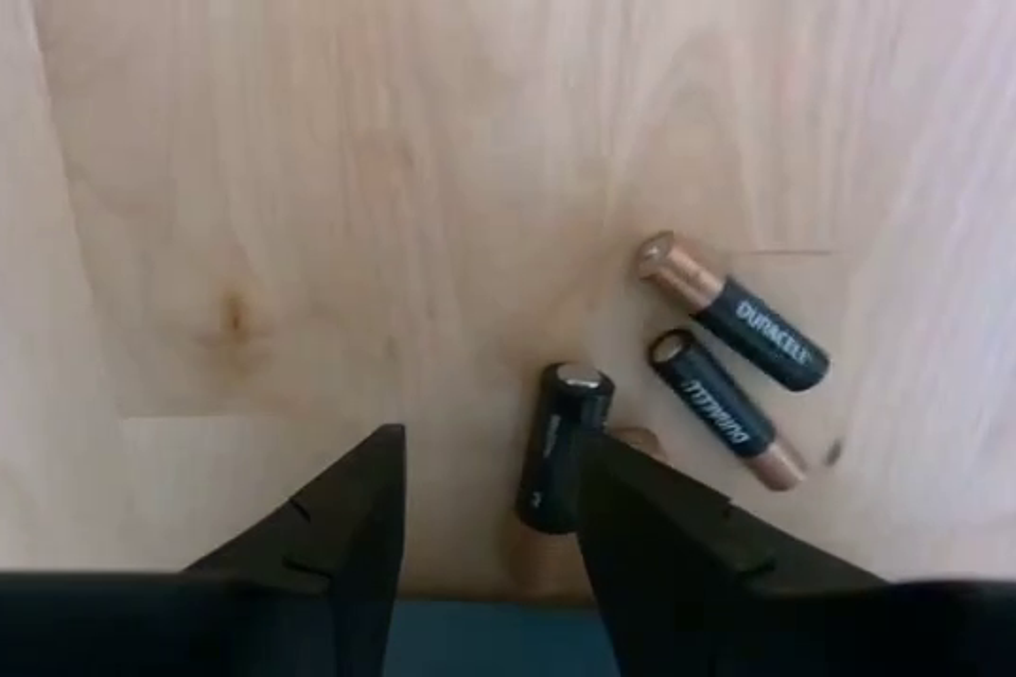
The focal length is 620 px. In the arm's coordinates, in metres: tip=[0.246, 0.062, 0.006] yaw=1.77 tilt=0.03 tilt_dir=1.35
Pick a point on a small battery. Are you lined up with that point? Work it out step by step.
Small battery: at (576, 386)
Spot straight below the gripper: (484, 396)
Error right in the picture ≈ 0.016 m
Error up in the picture ≈ 0.005 m
Picture right, in the arm's axes = (cos(yaw), sin(yaw)) = (cos(1.77), sin(1.77)) = (-0.198, 0.980)
Picture up, in the arm's axes = (-sin(yaw), cos(yaw)) = (-0.980, -0.198)
Move = error right × picture right + error up × picture up = 0.016 × (-0.198, 0.980) + 0.005 × (-0.980, -0.198) = (-0.008, 0.015) m
Target = tip + move = (0.246, 0.062) + (-0.008, 0.015) = (0.238, 0.077) m
Length of the move = √((-0.008)² + 0.015²) = 0.017 m
Lined up (within 0.02 m)? 0.017 < 0.02, so yes
